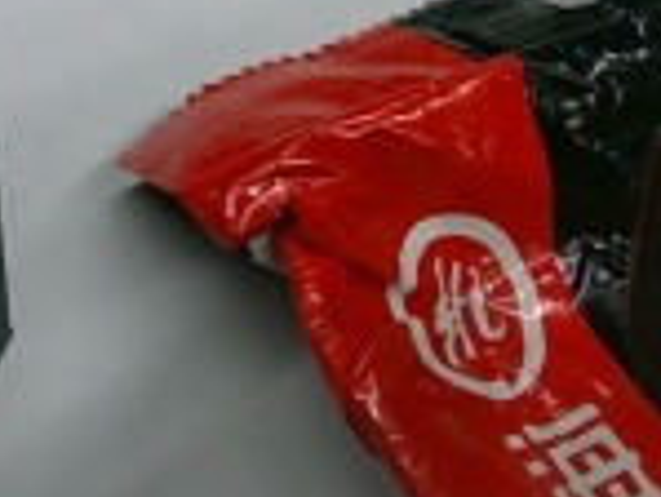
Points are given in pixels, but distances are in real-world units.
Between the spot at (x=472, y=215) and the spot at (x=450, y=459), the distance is 1.4in.
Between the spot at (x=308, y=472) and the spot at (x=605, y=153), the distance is 2.5in.
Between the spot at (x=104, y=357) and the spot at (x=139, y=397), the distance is 0.3in.
